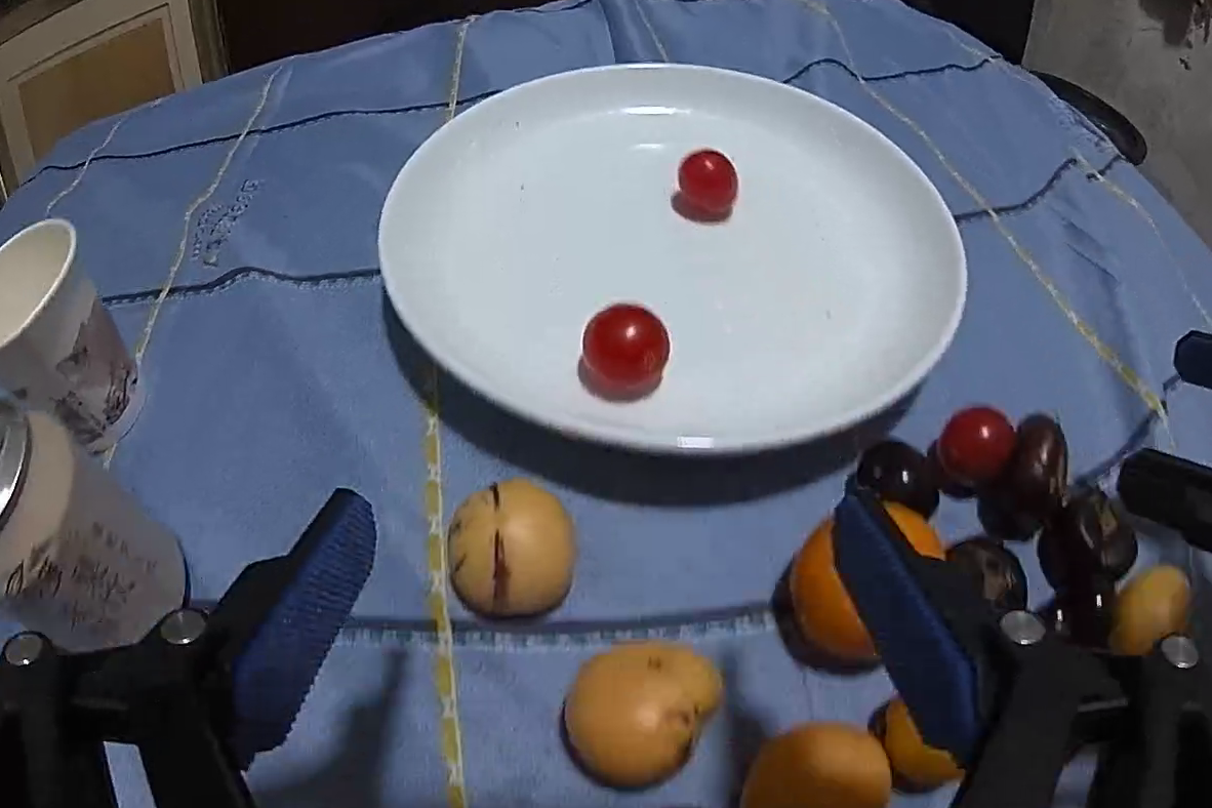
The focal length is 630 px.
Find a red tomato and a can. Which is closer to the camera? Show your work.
Red tomato: pixel (624, 341), depth ≈ 21.3 cm
Can: pixel (89, 577), depth ≈ 12.7 cm
Comparison: 12.7 < 21.3
Closer to the camera: can
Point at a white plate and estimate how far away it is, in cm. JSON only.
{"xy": [807, 309], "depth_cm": 26.0}
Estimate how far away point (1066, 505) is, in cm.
18.0
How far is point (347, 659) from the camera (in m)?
0.168
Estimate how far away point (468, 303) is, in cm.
25.6
